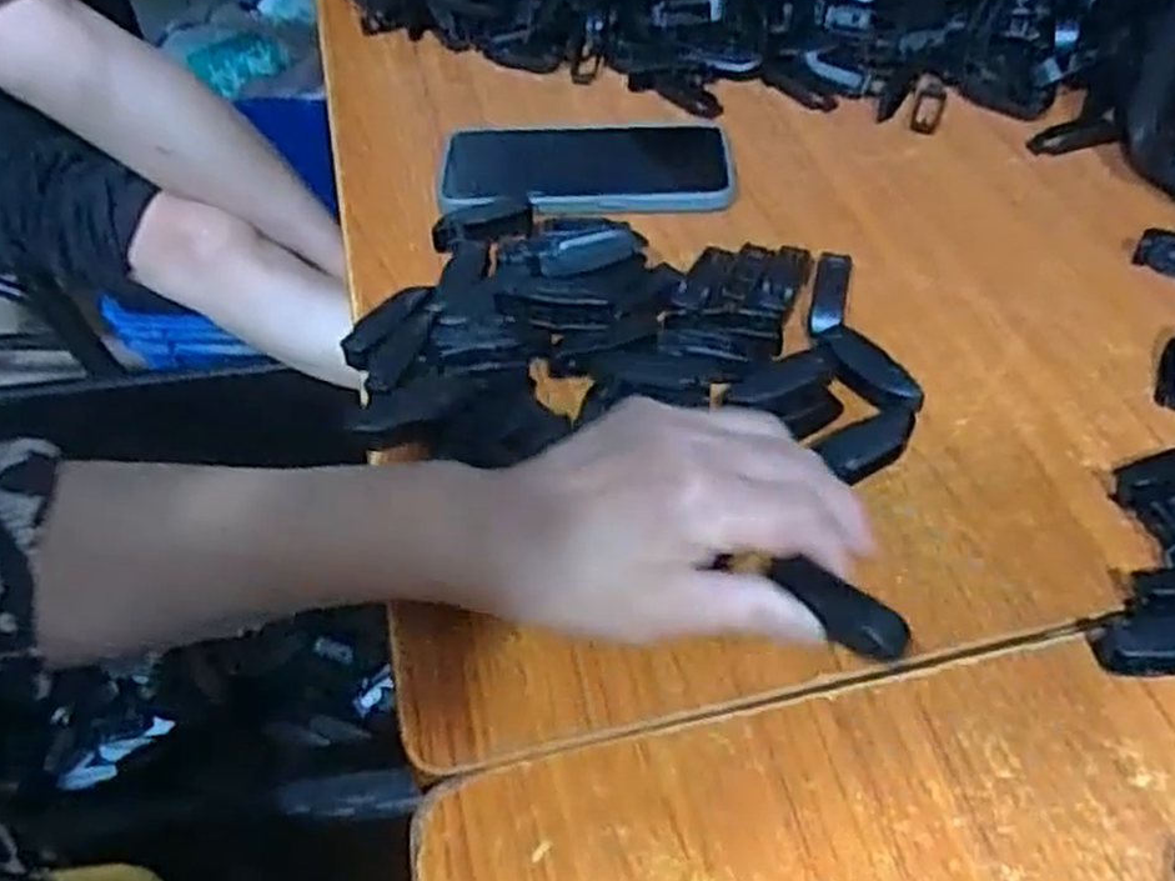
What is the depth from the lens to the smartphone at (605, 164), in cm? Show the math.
Opposite edges: (439, 175), (733, 168)
Real size across the line of sight ≈ 16.8 cm
Size in the image = √((733 − 439)² + (175 − 168)²) = 294 px
Focal length ≈ 1000 px
Distance = focal length × real size ÷ size in the image = 1000 × 16.8 ÷ 294 = 57.1 cm
